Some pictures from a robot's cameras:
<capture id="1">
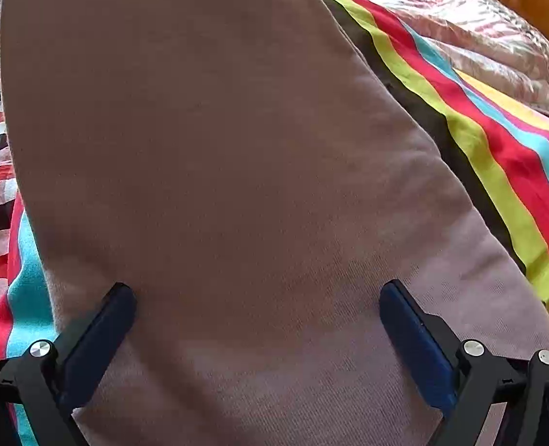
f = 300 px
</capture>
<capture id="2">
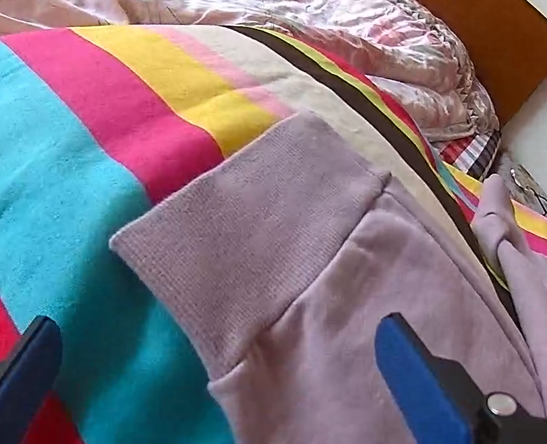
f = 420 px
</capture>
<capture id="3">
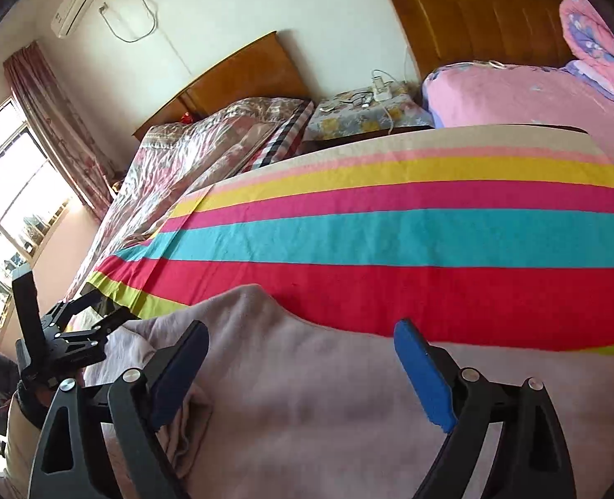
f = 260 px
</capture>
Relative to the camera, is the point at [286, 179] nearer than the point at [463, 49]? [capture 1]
Yep.
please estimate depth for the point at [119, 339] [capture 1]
I'd estimate 0.09 m.
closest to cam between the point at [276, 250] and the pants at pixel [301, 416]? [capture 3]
The nearer one is the pants at pixel [301, 416].
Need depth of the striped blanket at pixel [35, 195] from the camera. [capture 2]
0.13 m or so.
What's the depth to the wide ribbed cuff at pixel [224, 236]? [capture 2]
Close to 0.16 m.
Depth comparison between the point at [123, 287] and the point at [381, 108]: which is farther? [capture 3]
The point at [381, 108], I'd say.
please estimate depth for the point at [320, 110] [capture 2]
It's roughly 0.25 m from the lens.
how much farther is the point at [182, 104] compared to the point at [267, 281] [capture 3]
Roughly 1.15 m.
